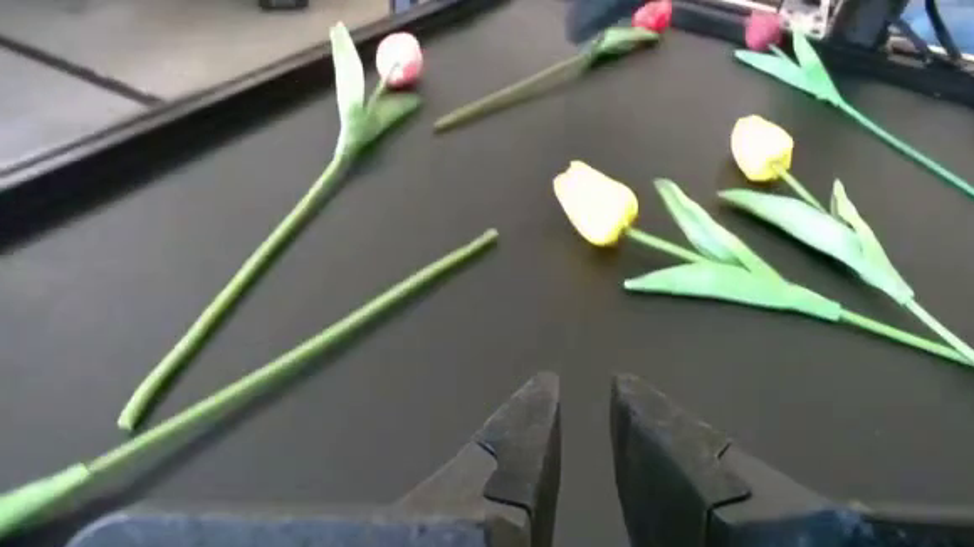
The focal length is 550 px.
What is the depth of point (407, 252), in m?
0.267
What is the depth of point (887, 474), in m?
0.206
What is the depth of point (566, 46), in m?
0.498
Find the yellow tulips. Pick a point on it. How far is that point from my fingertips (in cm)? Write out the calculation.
Where the fingertips would meet: pixel (591, 401), depth ≈ 11.0 cm
Yellow tulips: pixel (595, 203), depth ≈ 27.3 cm
Forward = object depth - fingertip depth = 27.3 - 11.0 = 16.3 cm
Right of the fingertips ≈ 1.7 cm
Down from the fingertips ≈ -7.0 cm
Straight-line distance = √(forward² + right² + down²) = √(16.3² + 1.7² + (-7.0)²) = 17.8 cm
